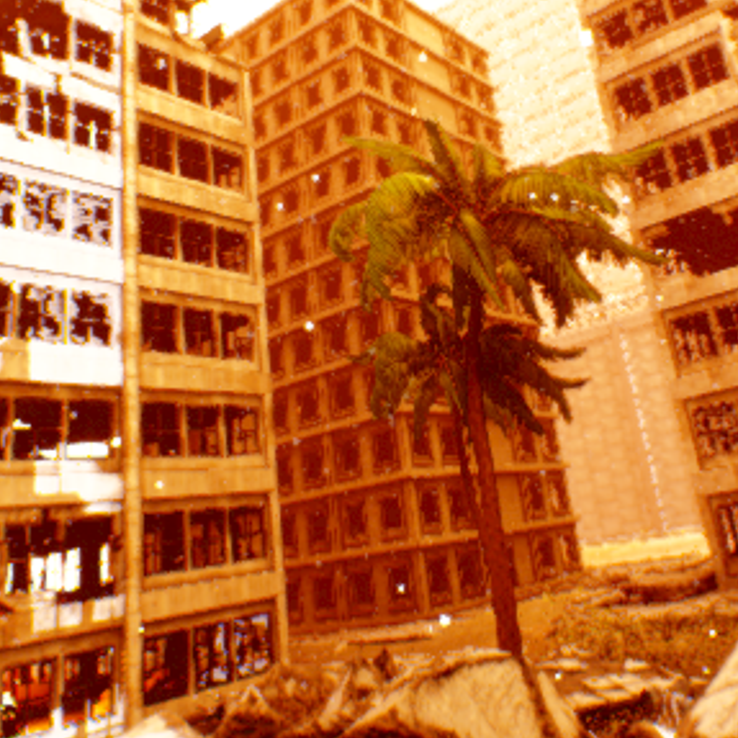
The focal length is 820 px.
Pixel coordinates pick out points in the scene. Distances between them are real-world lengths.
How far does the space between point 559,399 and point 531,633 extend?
1118 centimetres

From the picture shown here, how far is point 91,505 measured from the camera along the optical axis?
22.9 m

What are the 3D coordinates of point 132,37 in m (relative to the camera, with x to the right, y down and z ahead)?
(-7.75, -11.03, 26.46)

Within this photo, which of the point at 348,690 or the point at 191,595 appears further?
the point at 191,595

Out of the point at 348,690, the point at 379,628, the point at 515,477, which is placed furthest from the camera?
the point at 515,477

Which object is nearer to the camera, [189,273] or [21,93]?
[21,93]

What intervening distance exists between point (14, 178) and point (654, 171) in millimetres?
22219

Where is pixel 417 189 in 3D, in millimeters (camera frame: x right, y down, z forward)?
(1056, -3833, 16827)

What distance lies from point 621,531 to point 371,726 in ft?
239

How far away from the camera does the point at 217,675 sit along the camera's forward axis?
28.1 metres

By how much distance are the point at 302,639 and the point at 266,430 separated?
17150 millimetres

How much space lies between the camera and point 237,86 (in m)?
29.9

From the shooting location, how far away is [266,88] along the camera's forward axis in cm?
5113

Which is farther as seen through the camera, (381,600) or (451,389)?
(381,600)

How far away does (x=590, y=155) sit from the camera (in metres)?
17.6

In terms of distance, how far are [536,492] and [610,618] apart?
2987 cm

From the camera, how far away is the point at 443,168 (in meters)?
19.6

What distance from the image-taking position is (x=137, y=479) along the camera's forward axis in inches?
935

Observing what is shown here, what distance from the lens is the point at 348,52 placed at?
46.0 meters

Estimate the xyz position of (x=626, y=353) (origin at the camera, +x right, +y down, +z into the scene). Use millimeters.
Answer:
(24068, -1767, 75401)

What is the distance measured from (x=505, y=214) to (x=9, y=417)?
13184mm

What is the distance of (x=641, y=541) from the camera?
200 feet

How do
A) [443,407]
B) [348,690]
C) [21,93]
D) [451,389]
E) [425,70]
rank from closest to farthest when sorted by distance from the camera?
[348,690] → [451,389] → [21,93] → [443,407] → [425,70]
